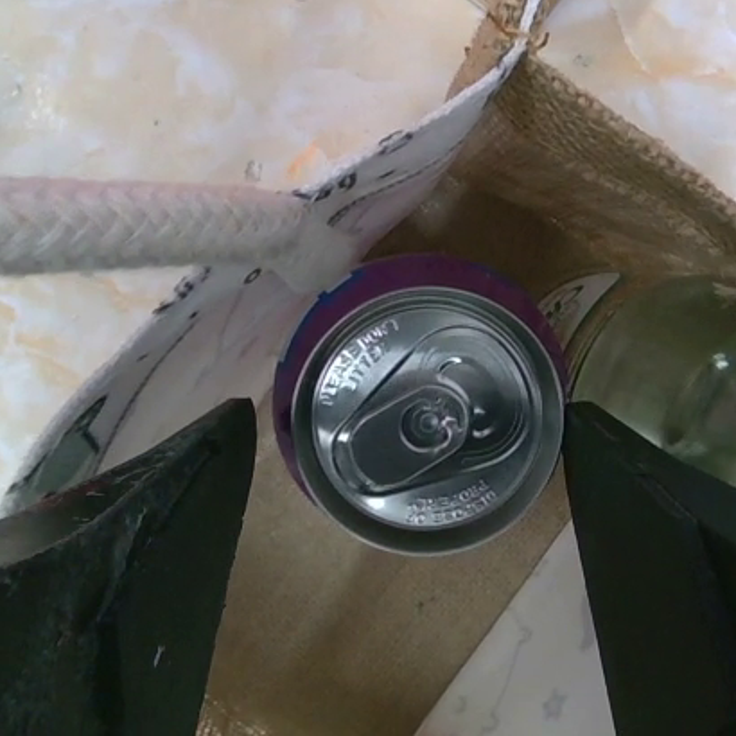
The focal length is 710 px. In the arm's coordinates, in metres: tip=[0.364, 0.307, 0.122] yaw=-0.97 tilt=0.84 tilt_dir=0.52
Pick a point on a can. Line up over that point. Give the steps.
Can: pixel (417, 404)
Spot straight below the gripper: (409, 406)
Error right in the image ≈ 0.000 m
Error up in the image ≈ 0.002 m
Image right, in the arm's axes = (cos(yaw), sin(yaw)) = (cos(-0.97), sin(-0.97)) = (0.565, -0.825)
Image up, in the arm's axes = (-sin(yaw), cos(yaw)) = (0.825, 0.565)
Move = error right × image right + error up × image up = 0.000 × (0.565, -0.825) + 0.002 × (0.825, 0.565) = (0.002, 0.001) m
Goal = tip + move = (0.364, 0.307) + (0.002, 0.001) = (0.366, 0.308) m
Distance to move = √(0.002² + 0.001²) = 0.002 m
Lined up before the move (within 0.02 m)? 0.002 < 0.02, so yes
